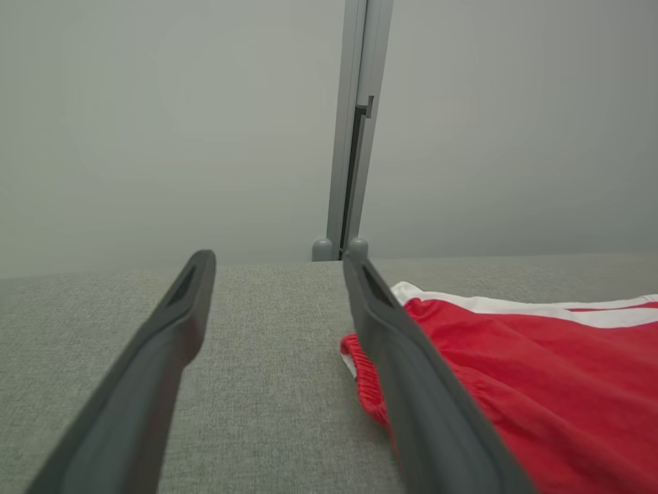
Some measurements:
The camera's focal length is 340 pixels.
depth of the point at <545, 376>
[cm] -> 19.6 cm
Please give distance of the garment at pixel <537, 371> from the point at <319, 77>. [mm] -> 472 mm
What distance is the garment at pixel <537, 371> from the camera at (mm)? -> 197 mm
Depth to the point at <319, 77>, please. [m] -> 0.508 m
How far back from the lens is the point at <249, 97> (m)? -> 0.503 m
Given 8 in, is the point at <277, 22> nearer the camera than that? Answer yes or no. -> no
